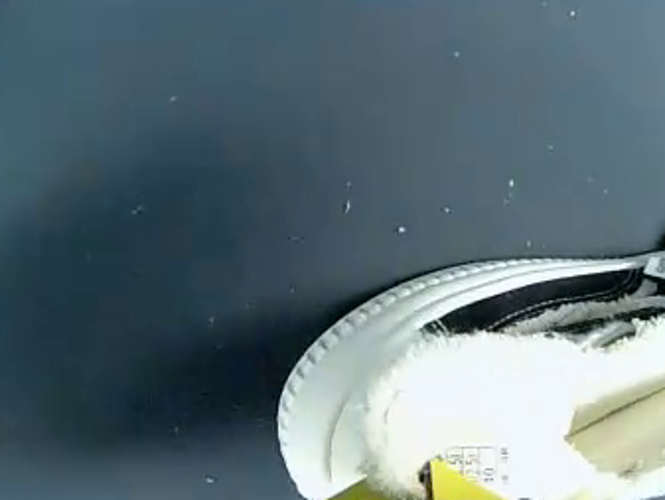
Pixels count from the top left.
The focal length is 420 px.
Q1. i need the depth for the spot at pixel (362,283)
No need to be exact. Reply in plain English.
A1. Roughly 17 centimeters from the viewpoint.

Q2. Between the spot at pixel (206,497) and the spot at pixel (656,30), which is further from where the shot was taken? Reply in plain English.
A2. The spot at pixel (656,30).

Q3. So how far away from us is the spot at pixel (344,194) in this picture? No need to be exact. Reply in plain English.
A3. 17 centimeters, roughly.

Q4. The spot at pixel (85,159) is how far from the camera? No need to be exact. Reply in plain English.
A4. Its depth is about 16 centimeters.

Q5. Can you tell how far the spot at pixel (210,255) is from the camera? No need to be exact. Reply in plain English.
A5. The depth is 16 centimeters.

Q6. Is the spot at pixel (164,443) in excess of 9.9 centimeters from the lens? Yes or no?
A6. yes

